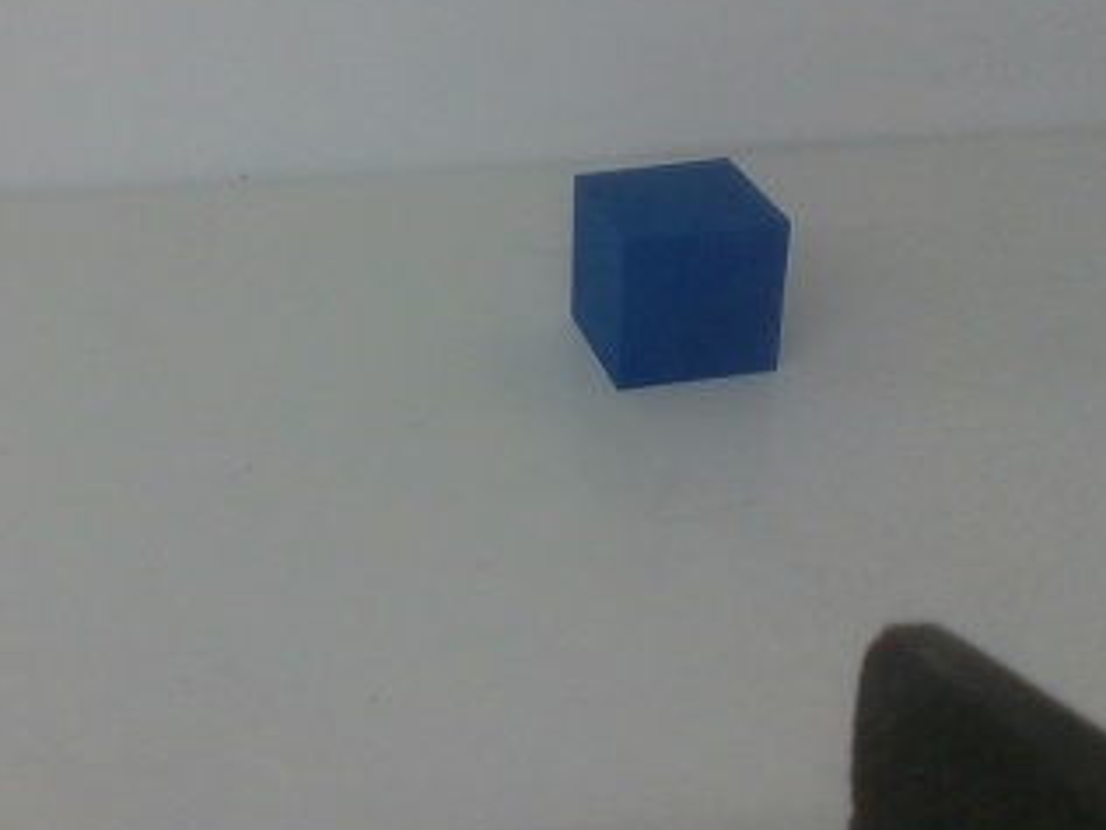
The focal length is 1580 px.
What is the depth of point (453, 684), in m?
0.37
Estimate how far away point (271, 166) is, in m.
0.62
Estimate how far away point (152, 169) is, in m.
0.62
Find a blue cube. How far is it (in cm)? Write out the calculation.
Pixel: (680, 271)
Edges: (669, 167), (693, 379)
Span in the image = sqrt((693 - 669)**2 + (379 - 167)**2) = 213 px
Actual span ~ 6.8 cm
Distance from the camera = focal length * actual span / span in the image = 1580 * 6.8 / 213 = 50.4 cm
